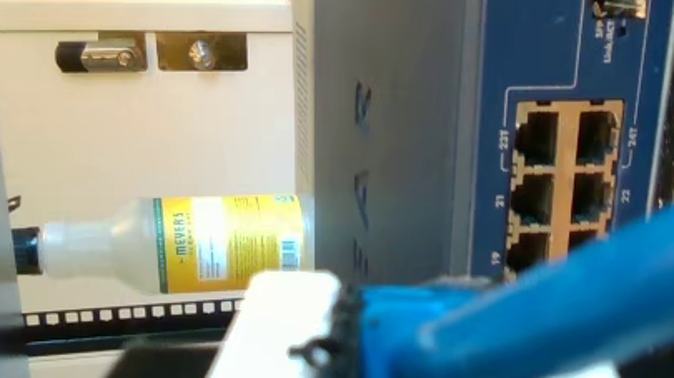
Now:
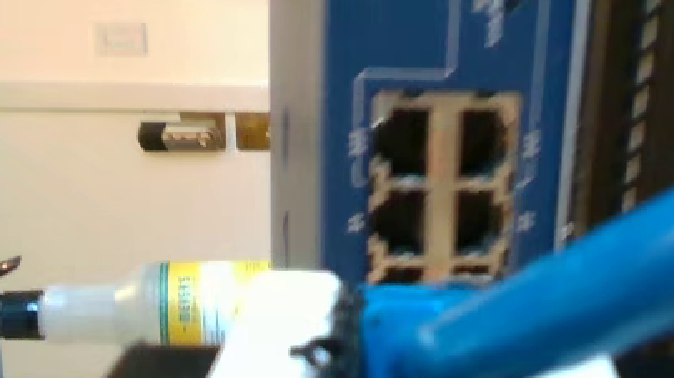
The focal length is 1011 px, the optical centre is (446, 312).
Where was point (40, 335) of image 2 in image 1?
[40, 270]
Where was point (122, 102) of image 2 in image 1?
[38, 22]
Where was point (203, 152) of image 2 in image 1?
[124, 72]
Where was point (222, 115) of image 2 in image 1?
[142, 34]
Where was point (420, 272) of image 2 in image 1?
[546, 236]
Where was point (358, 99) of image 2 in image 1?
[506, 106]
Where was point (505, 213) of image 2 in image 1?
[610, 190]
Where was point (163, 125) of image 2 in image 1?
[82, 46]
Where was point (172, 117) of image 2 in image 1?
[90, 37]
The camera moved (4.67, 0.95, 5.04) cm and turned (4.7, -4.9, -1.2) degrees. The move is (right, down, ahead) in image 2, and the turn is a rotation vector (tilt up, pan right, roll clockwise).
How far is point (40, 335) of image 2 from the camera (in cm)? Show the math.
Match in image 1: (40, 270)
Lens distortion: small
With the camera's turn undone = (40, 270) rotated by (-4.7, 4.9, 1.2) degrees = (138, 346)
Disparity in x = 138 - 40 = 98 px
Pixels from centre = 138 - 446 = -308 px
Depth = (focal length · move right - pixels from centre · move ahead) / disparity = (1011 · 4.67 - (-308) · 5.04) / 98 = (4721.37 - (-1552.32)) / 98 = 6273.69 / 98 = 64.0 cm
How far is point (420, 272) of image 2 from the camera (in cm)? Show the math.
Match in image 1: (546, 236)
Lens distortion: small
With the camera's turn undone = (546, 236) rotated by (-4.7, 4.9, 1.2) degrees = (635, 322)
Disparity in x = 635 - 420 = 215 px
Pixels from centre = 635 - 446 = 189 px
Depth = (focal length · move right - pixels from centre · move ahead) / disparity = (1011 · 4.67 - 189 · 5.04) / 215 = (4721.37 - 952.56) / 215 = 3768.81 / 215 = 17.5 cm
